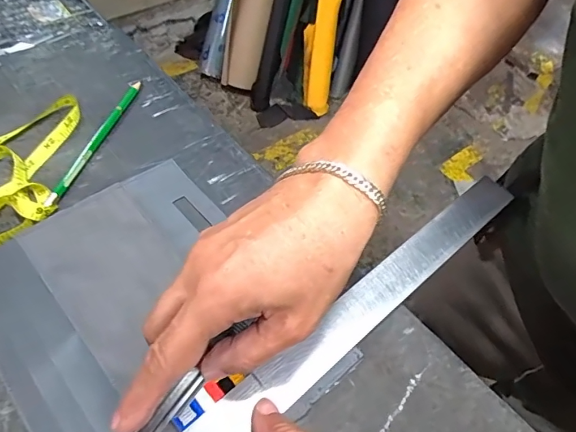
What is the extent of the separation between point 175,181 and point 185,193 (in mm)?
16

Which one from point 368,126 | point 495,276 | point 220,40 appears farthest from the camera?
point 220,40

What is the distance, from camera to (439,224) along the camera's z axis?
347 mm

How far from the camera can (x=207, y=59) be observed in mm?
1817

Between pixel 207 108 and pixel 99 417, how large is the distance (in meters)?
1.632

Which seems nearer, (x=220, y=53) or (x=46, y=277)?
(x=46, y=277)

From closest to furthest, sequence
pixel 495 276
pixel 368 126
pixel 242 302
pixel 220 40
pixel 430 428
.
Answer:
pixel 242 302, pixel 368 126, pixel 430 428, pixel 495 276, pixel 220 40

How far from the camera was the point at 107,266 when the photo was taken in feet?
1.043

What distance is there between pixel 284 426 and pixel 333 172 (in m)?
0.136

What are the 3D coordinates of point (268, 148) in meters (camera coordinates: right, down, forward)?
(-0.074, -0.255, 1.668)

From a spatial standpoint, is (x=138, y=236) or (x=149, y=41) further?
(x=149, y=41)

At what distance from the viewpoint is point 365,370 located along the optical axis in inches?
11.22

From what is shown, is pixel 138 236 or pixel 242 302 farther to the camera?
pixel 138 236

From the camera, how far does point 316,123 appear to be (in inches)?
68.97

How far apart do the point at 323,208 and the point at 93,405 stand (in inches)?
7.02

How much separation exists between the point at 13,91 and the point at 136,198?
0.186 m

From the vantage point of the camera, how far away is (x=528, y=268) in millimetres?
441

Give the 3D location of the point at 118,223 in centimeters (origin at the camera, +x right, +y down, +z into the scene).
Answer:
(-12.9, 0.5, 33.7)

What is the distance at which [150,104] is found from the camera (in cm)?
42.0

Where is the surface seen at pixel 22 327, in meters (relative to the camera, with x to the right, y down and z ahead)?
(-0.169, 0.071, 0.281)

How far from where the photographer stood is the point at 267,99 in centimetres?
182.7

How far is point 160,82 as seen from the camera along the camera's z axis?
1.442ft

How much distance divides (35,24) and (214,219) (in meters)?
0.372
